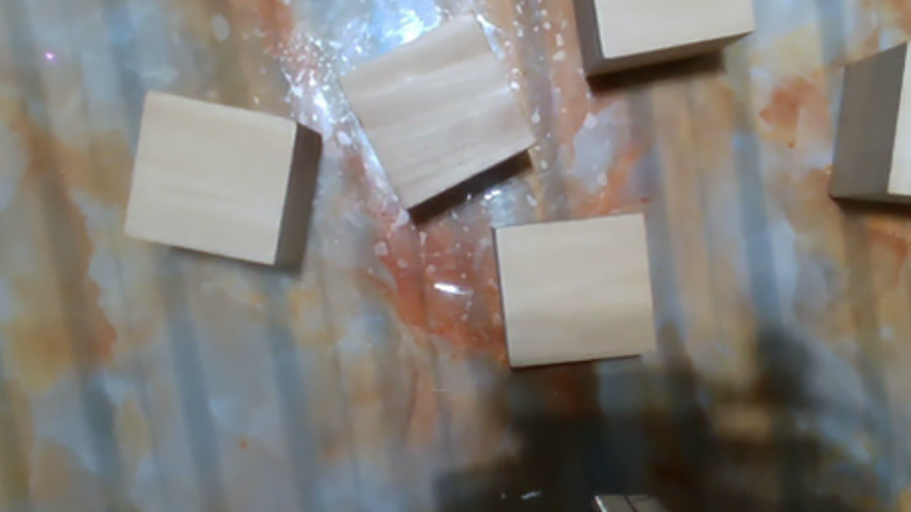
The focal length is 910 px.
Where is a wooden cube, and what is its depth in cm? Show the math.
Pixel: (226, 160)
Edge pixels: (135, 163), (311, 198)
Size in pixels = √((311 − 135)² + (198 − 163)²) = 179 px
Physical size ≈ 7.2 cm
Depth = focal length × physical size / size in pixels = 910 × 7.2 / 179 = 36.6 cm
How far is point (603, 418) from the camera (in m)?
0.433
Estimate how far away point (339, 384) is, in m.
0.430
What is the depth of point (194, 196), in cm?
36.3
